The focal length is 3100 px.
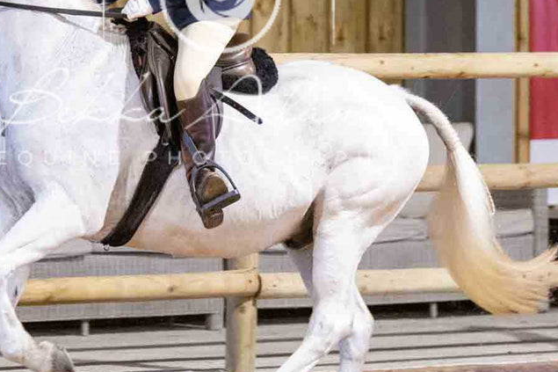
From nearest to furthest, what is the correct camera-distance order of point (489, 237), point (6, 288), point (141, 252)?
point (6, 288) → point (489, 237) → point (141, 252)

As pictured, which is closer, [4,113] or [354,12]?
[4,113]

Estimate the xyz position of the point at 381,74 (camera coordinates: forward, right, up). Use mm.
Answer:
(11467, 380, 413)

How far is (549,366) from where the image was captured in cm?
1191

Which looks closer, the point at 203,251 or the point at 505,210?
the point at 203,251

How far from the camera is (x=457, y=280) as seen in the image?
10974mm

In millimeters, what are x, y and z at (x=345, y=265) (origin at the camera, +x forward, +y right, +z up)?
(10227, 220, -261)

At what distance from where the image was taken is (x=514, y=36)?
1934 centimetres

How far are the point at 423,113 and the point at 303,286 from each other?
76 cm

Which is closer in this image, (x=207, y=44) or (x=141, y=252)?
(x=207, y=44)

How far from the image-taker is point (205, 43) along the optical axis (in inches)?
371

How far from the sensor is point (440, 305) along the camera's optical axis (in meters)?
17.1

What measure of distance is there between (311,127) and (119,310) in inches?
195

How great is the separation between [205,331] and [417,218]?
1687 mm

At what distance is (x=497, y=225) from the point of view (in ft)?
53.7

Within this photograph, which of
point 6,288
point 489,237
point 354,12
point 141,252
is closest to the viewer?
point 6,288

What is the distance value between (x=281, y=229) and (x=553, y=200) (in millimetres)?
9421

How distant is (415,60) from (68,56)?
8.02ft

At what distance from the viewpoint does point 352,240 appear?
33.8 ft

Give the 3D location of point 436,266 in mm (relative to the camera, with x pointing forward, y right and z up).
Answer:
(15818, 801, -407)

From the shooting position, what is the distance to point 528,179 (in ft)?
39.2

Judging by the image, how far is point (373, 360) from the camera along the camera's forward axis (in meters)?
12.6

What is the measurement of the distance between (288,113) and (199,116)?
0.72 m
